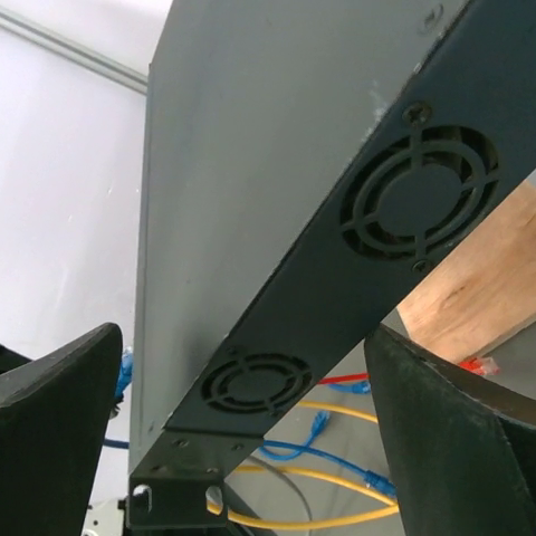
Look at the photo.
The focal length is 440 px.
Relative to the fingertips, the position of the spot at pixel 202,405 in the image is lower.
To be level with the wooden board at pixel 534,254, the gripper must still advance 16 cm.
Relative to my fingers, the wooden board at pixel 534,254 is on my right.
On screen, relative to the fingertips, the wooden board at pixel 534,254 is higher.
